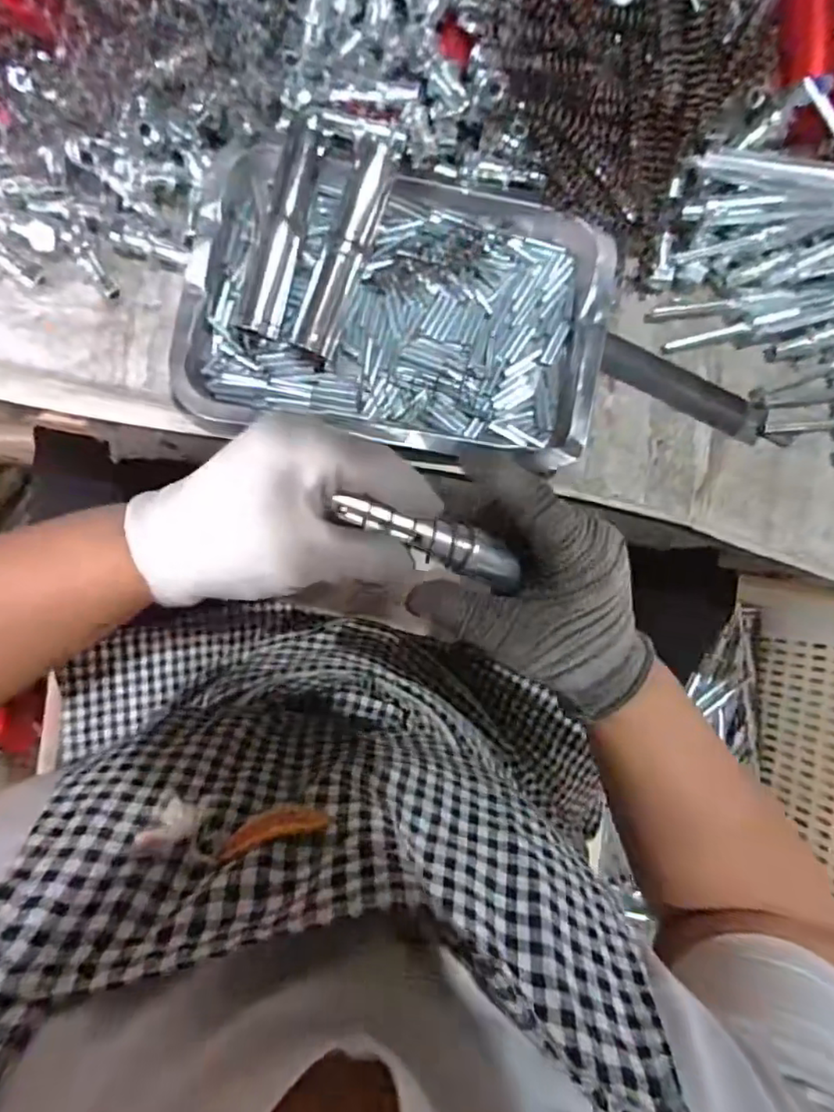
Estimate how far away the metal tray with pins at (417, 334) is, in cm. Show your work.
Edge pixels: (186, 274), (604, 351)
True size ~ 26.5 cm
Size in pixels = sqrt((604 - 186)**2 + (351 - 274)**2) = 425 px
Focal length ~ 610 px
Distance = focal length * true size / size in pixels = 610 * 26.5 / 425 = 38.0 cm
